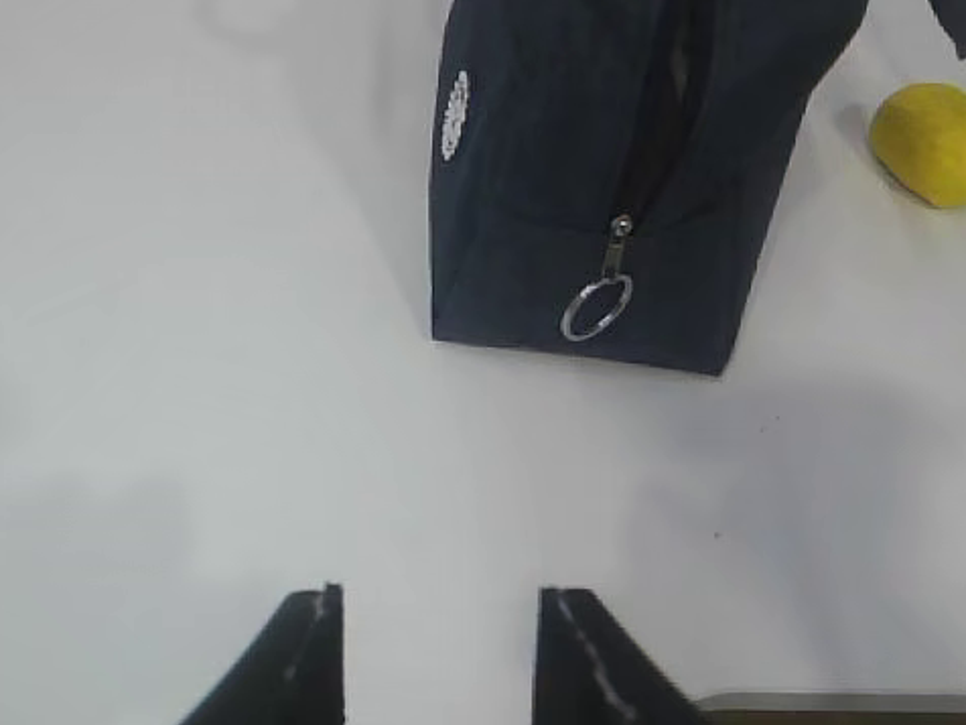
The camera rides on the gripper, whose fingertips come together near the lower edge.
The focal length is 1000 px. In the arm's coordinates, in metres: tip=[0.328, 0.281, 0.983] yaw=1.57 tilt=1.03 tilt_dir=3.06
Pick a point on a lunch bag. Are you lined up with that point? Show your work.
Lunch bag: pixel (622, 92)
Spot straight below the gripper: below the picture
Offset right in the picture ≈ 0.047 m
Offset up in the picture ≈ 0.160 m
Picture right, in the arm's axes = (cos(yaw), sin(yaw)) = (cos(1.57), sin(1.57)) = (0.001, 1.000)
Picture up, in the arm's axes = (-sin(yaw), cos(yaw)) = (-1.000, 0.001)
Move = offset right × picture right + offset up × picture up = 0.047 × (0.001, 1.000) + 0.160 × (-1.000, 0.001) = (-0.160, 0.047) m
New position = tip + move = (0.328, 0.281) + (-0.160, 0.047) = (0.168, 0.328) m
Distance to move = √((-0.160)² + 0.047²) = 0.167 m
Lined up (within 0.02 m)? 0.167 ≥ 0.02, so no
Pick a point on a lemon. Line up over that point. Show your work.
Lemon: pixel (934, 137)
Spot straight below the gripper: below the picture
Offset right in the picture ≈ 0.209 m
Offset up in the picture ≈ 0.275 m
Picture right, in the arm's axes = (cos(yaw), sin(yaw)) = (cos(1.57), sin(1.57)) = (0.001, 1.000)
Picture up, in the arm's axes = (-sin(yaw), cos(yaw)) = (-1.000, 0.001)
Move = offset right × picture right + offset up × picture up = 0.209 × (0.001, 1.000) + 0.275 × (-1.000, 0.001) = (-0.275, 0.209) m
New position = tip + move = (0.328, 0.281) + (-0.275, 0.209) = (0.053, 0.490) m
Distance to move = √((-0.275)² + 0.209²) = 0.345 m
Lined up to begin with (within 0.02 m)? 0.345 ≥ 0.02, so no
